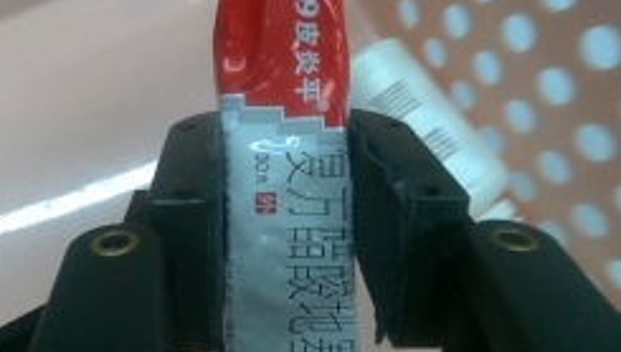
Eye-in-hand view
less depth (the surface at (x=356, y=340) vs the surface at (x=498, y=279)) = the surface at (x=498, y=279)
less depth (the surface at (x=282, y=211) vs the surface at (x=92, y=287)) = the surface at (x=92, y=287)
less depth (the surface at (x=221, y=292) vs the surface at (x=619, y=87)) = the surface at (x=221, y=292)
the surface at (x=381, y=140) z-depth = 9.8 centimeters
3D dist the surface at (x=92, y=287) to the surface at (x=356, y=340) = 4.9 centimeters
